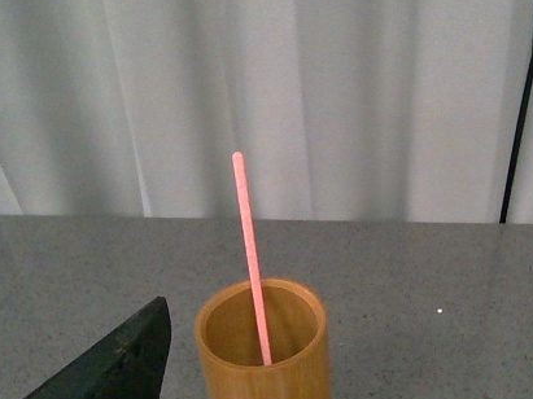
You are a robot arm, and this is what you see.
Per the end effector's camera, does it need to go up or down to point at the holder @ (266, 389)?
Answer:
Down.
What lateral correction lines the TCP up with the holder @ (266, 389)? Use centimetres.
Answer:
Left by 4.4cm.
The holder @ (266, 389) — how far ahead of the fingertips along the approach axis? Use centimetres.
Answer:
12.2cm.
